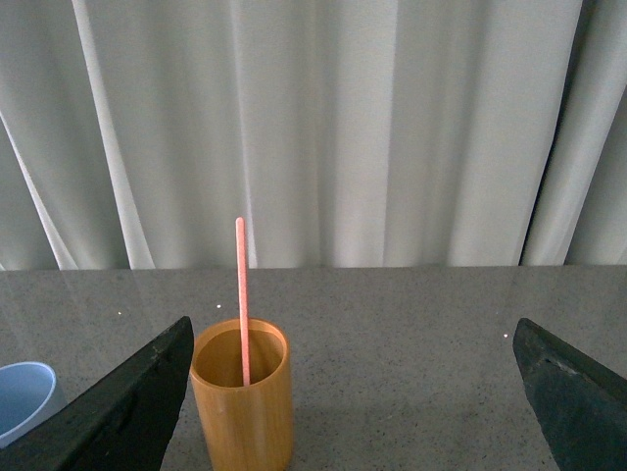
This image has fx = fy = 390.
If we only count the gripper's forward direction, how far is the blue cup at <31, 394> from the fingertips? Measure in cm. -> 14.5 cm
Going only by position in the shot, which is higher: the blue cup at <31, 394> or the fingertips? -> the fingertips
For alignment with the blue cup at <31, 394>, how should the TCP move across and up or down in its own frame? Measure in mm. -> 252 mm left and 212 mm down
